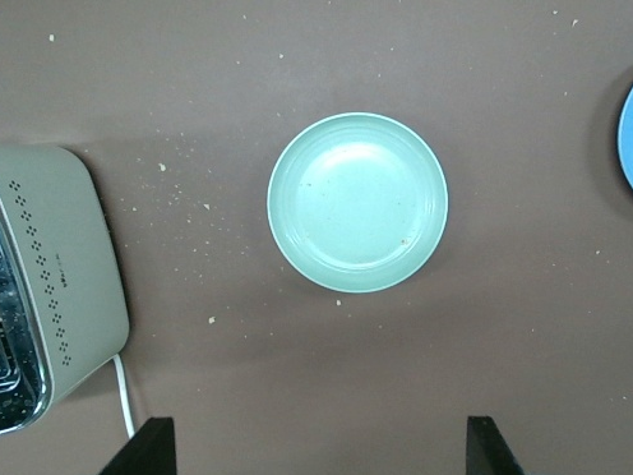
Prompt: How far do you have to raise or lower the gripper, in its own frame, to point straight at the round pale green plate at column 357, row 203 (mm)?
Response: 68 millimetres up

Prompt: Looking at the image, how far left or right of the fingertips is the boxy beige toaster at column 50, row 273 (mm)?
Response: 254 millimetres to the left

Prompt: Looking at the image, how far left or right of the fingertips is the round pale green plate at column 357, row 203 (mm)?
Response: 14 millimetres to the right

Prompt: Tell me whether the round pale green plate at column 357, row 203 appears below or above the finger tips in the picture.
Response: above

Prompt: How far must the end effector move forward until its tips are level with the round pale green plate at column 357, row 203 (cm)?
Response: 40.2 centimetres

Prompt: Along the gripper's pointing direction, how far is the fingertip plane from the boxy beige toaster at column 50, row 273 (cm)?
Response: 26.5 centimetres

